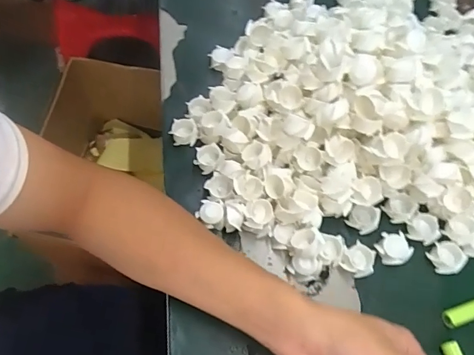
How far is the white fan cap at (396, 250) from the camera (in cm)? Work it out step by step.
Endpoints: (374, 248), (413, 248)
Actual size ≈ 3.9 cm
Size in pixels = 413 - 374 = 39 px
Focal length ≈ 420 px
Depth = focal length · actual size / size in pixels = 420 · 3.9 / 39 = 42.0 cm
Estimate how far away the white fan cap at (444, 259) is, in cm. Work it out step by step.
Endpoints: (435, 243), (461, 270)
Actual size ≈ 3.7 cm
Size in pixels = √((461 - 435)² + (270 - 243)²) = 37 px
Depth = focal length · actual size / size in pixels = 420 · 3.7 / 37 = 42.0 cm
